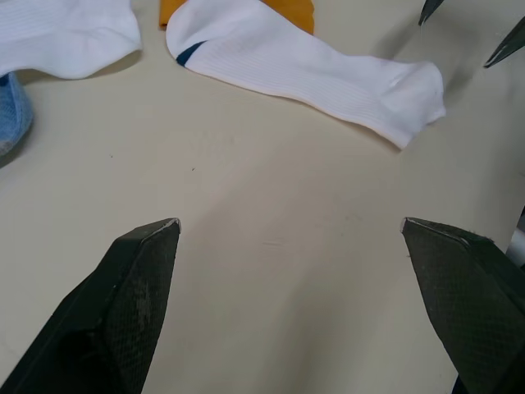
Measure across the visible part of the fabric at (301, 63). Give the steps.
Real size ~ 22.3 cm
Edge pixels: (172, 15), (442, 115)
Size in the image = sqrt((442 - 172)**2 + (115 - 15)**2) = 288 px
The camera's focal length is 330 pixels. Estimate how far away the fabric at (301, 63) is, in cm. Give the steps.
Depth = focal length * real size / size in the image = 330 * 22.3 / 288 = 25.6 cm
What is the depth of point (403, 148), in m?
0.225
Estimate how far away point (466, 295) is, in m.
0.070
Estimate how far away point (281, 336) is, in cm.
14.3
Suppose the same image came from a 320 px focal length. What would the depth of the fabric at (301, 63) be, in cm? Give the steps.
Depth = focal length * real size / size in the image = 320 * 22.3 / 288 = 24.8 cm
